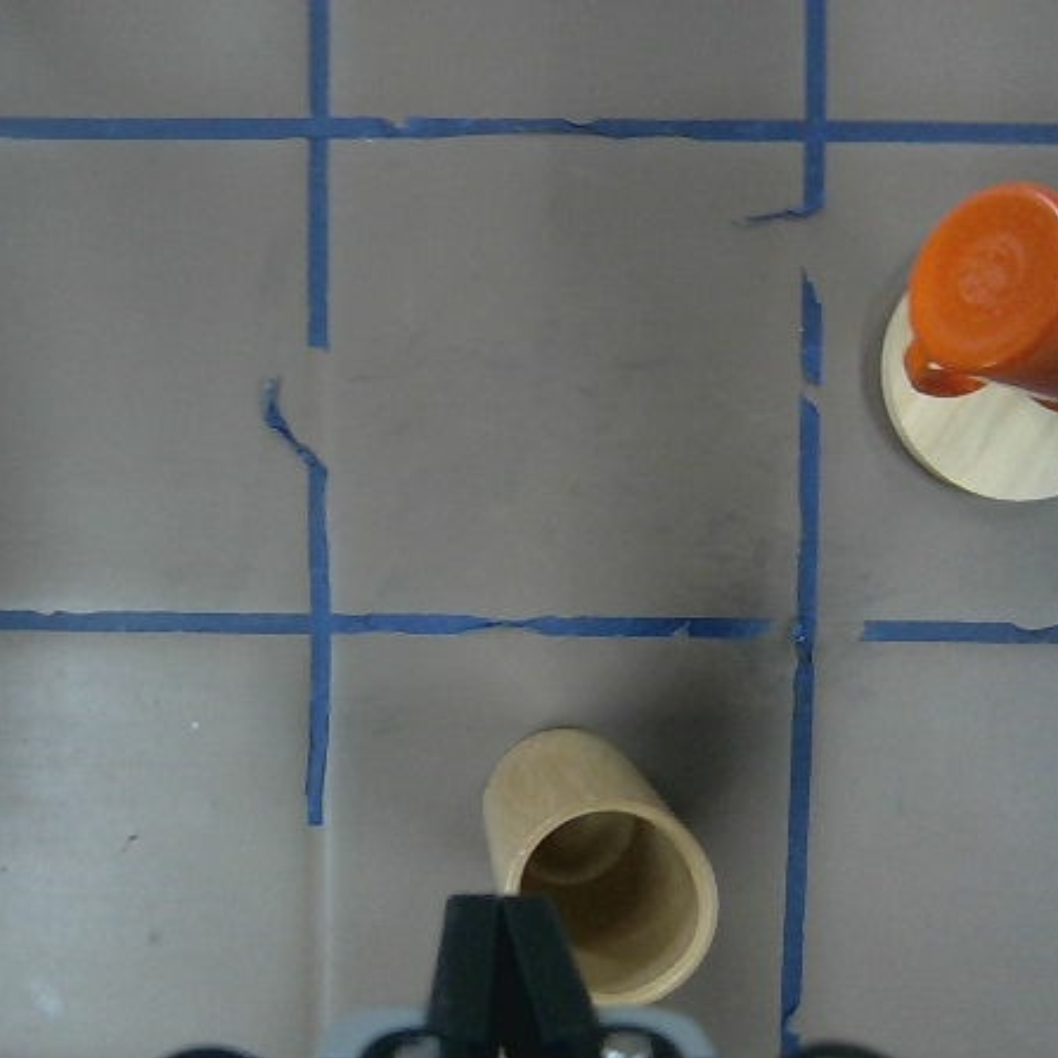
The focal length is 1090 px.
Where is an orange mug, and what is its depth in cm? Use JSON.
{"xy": [1037, 285], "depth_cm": 36.8}
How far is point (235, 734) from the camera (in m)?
0.54
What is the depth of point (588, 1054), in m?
0.11
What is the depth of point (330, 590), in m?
0.53
